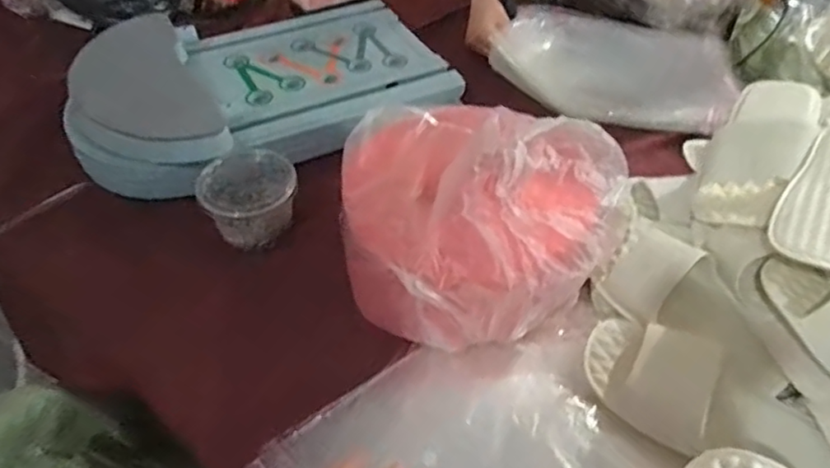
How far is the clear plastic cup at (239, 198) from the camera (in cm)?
75.5
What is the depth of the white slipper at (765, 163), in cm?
69.7
